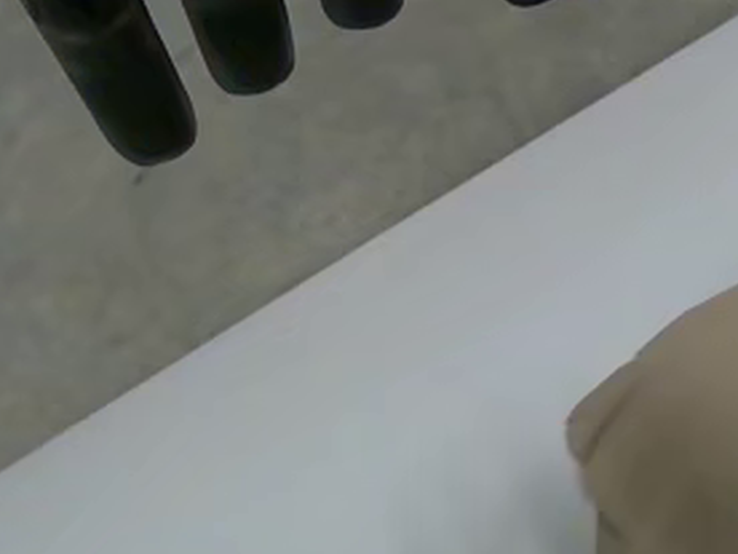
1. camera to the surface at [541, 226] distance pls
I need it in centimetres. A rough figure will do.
The surface at [541, 226] sits about 54 centimetres away.
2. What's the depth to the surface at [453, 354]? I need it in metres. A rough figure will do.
Looks like 0.48 metres.
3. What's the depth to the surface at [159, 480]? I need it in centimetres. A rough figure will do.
Depth: 53 centimetres.
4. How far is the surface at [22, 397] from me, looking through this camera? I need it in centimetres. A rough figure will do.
It's 65 centimetres away.
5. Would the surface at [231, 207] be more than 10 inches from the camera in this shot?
yep
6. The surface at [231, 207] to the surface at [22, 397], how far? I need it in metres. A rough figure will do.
Around 0.17 metres, point to point.
